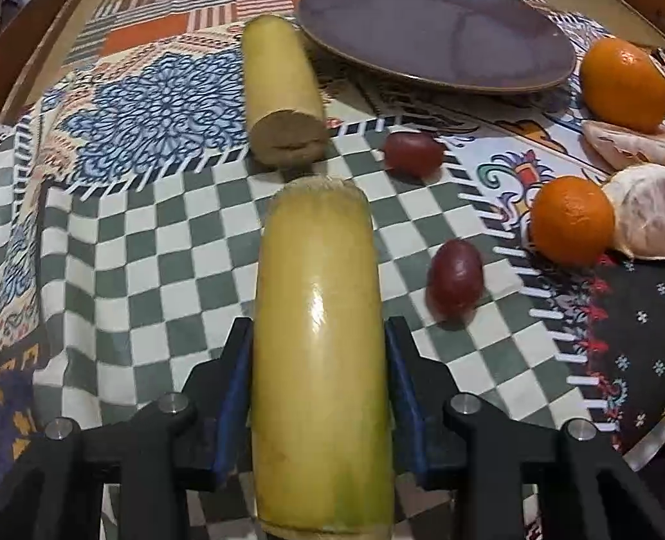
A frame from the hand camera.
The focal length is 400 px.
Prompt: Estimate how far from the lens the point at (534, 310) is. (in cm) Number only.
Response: 13.6

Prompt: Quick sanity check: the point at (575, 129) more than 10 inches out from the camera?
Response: No.

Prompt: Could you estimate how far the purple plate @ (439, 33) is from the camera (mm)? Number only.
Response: 230

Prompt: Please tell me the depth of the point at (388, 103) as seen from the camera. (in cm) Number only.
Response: 19.8

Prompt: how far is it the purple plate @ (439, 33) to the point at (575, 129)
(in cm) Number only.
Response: 11.4

